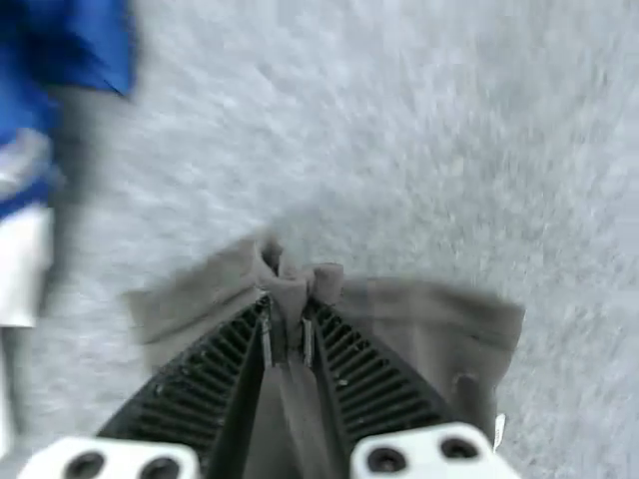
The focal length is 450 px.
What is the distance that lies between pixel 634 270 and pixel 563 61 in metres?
0.104

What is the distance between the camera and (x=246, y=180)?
0.611ft

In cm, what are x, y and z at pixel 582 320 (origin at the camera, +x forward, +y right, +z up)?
(21.4, 12.9, -4.1)

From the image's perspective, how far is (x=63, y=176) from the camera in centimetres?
17.7

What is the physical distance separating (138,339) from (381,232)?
0.365 ft

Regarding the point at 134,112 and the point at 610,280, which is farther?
the point at 610,280

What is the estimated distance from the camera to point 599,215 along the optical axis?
0.690ft

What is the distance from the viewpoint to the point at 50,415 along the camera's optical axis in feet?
0.609

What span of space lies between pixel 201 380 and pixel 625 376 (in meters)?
0.220

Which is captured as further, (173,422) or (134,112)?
(134,112)

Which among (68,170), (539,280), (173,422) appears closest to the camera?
(173,422)

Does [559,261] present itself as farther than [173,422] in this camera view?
Yes

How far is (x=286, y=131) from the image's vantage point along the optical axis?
186 millimetres

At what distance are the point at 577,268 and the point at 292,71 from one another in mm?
157

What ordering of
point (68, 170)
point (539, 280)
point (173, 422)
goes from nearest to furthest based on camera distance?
point (173, 422), point (68, 170), point (539, 280)

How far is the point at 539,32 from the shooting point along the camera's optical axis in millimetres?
196

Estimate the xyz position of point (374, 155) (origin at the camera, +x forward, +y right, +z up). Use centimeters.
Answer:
(19.3, 2.9, 3.4)

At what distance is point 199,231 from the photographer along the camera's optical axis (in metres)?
0.186

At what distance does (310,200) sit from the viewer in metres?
0.191

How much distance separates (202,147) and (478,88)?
12.0cm

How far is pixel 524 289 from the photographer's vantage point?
0.686ft

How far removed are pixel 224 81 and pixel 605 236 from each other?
185 millimetres

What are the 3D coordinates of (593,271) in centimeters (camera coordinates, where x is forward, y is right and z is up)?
(21.3, 13.3, -1.8)
